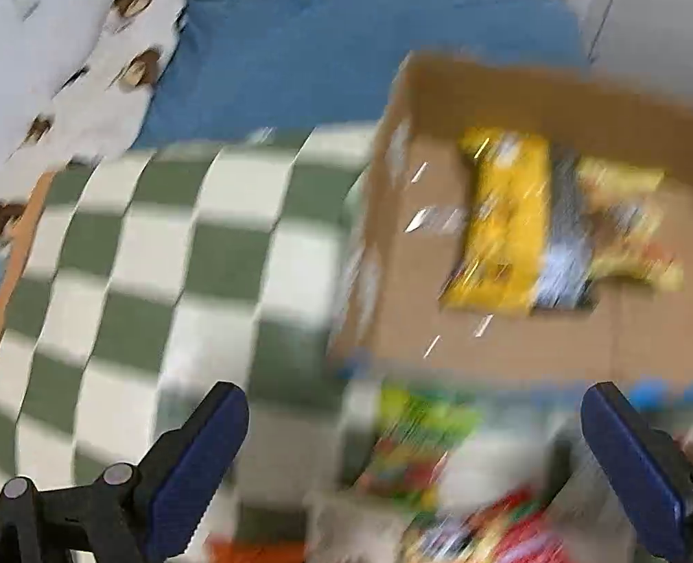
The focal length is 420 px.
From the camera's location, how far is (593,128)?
0.311 meters

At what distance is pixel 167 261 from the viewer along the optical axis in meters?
0.348

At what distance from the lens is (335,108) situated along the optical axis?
91.9 cm

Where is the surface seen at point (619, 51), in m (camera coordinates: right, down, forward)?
(1.156, -1.012, 1.350)

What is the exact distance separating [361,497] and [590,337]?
0.697 ft

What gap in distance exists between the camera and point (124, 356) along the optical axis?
323mm

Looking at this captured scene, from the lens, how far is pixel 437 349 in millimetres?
308

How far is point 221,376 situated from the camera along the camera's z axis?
317 millimetres

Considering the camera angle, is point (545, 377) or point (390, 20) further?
point (390, 20)

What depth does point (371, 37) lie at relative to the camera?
1.025 meters

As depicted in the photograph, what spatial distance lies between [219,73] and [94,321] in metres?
0.912

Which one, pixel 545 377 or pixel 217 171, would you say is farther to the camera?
pixel 217 171

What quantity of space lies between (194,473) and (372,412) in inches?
8.81

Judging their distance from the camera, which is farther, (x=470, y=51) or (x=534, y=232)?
(x=470, y=51)

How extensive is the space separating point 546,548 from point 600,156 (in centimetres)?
35.0

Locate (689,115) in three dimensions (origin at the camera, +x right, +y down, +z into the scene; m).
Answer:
(0.297, -0.147, 0.259)

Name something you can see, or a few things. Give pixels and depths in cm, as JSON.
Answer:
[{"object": "green pack", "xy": [418, 441], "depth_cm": 28.3}, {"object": "whitish pack", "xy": [351, 560], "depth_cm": 25.7}, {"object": "blue sheet", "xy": [376, 36], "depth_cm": 102.6}, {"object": "green-and-white checkered blanket", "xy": [136, 279], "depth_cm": 34.5}]

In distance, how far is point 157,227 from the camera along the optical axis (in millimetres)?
357
